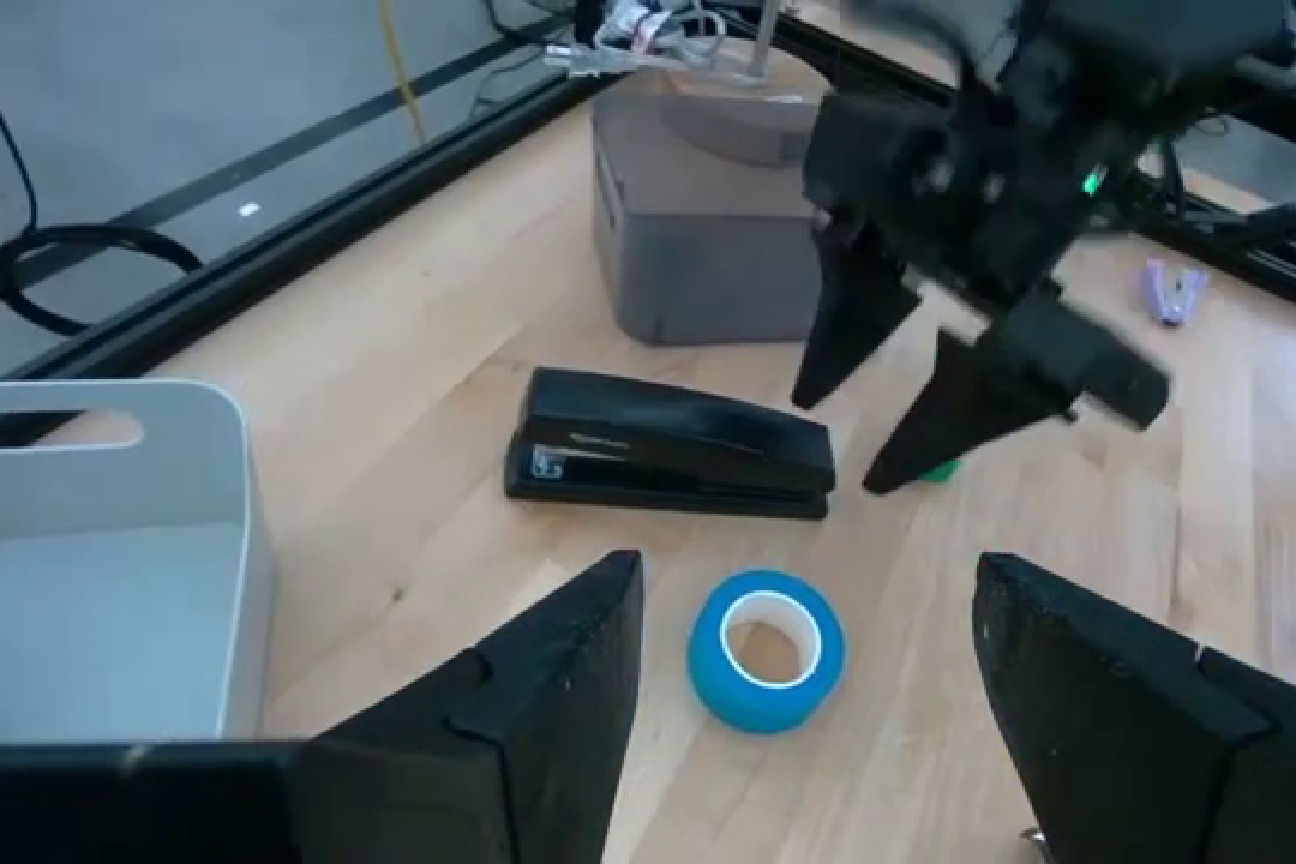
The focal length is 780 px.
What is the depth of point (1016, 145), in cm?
24.9
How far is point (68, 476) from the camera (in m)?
0.279
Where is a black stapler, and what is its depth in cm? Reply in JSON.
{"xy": [673, 450], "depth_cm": 34.4}
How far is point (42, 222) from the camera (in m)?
1.577
